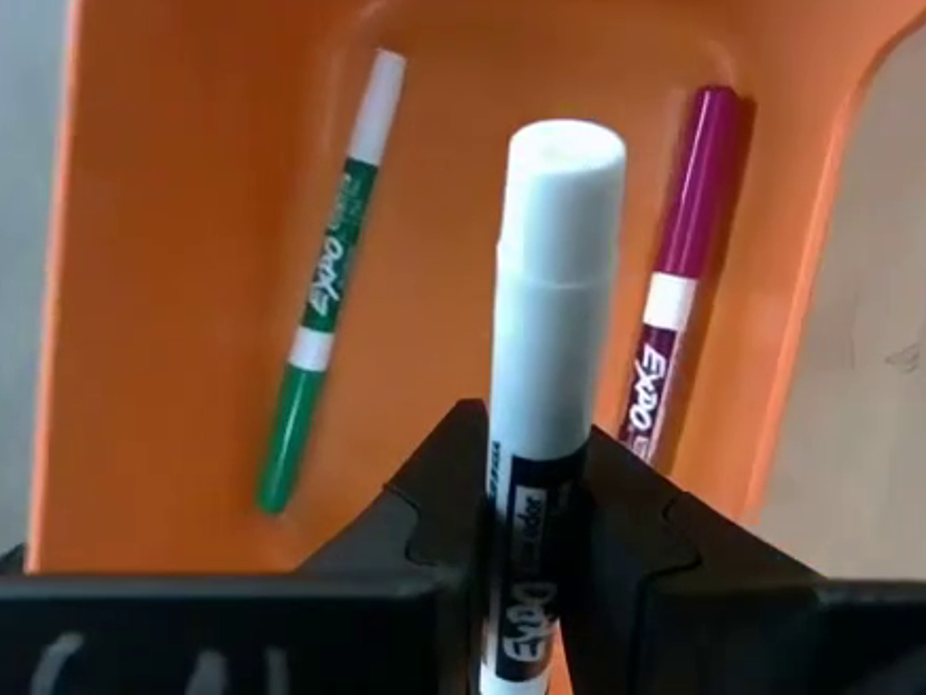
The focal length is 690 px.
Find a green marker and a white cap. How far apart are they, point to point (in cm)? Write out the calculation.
Green marker: pixel (325, 314), depth ≈ 18.9 cm
White cap: pixel (556, 274), depth ≈ 6.3 cm
Offset in the image plane ≈ 4.6 cm
Depth offset = 18.9 - 6.3 = 12.6 cm
Distance = √(offset in the image plane² + depth offset²) = √(4.6² + 12.6²) = 13.4 cm
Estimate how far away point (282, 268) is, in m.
0.191
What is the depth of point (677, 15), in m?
0.164
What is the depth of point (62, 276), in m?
0.130
